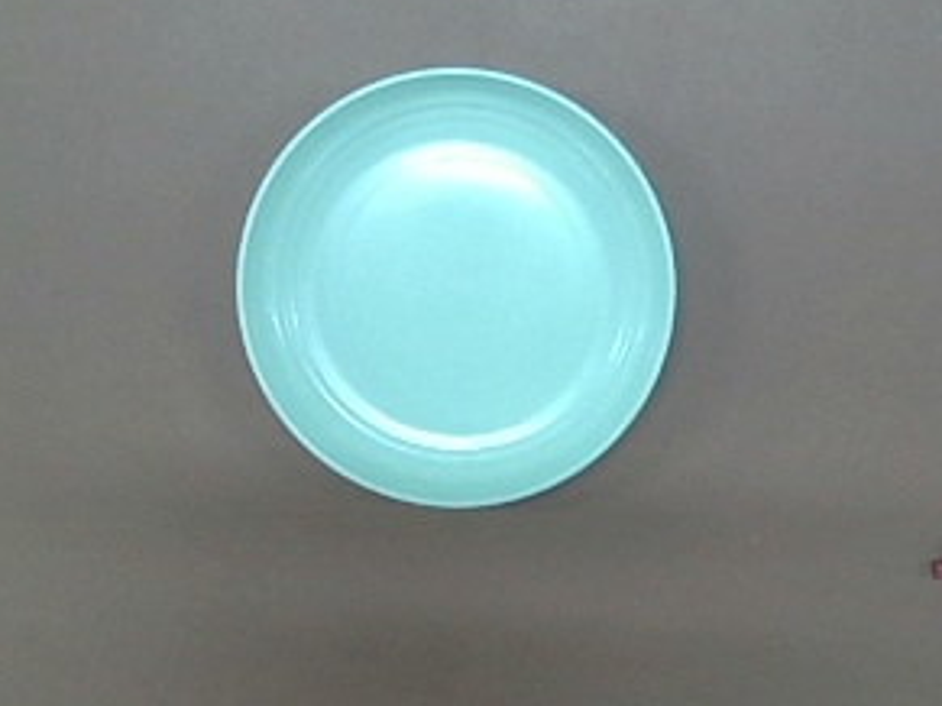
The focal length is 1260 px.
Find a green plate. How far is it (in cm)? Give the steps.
Position in the image: (458, 273)
Endpoints: (237, 288), (674, 288)
Span in pixels = 674 - 237 = 437 px
Actual span ~ 19.7 cm
Distance from the camera = focal length * actual span / span in pixels = 1260 * 19.7 / 437 = 56.8 cm
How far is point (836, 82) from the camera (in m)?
0.576
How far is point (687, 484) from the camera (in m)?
0.597
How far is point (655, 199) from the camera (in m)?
0.555
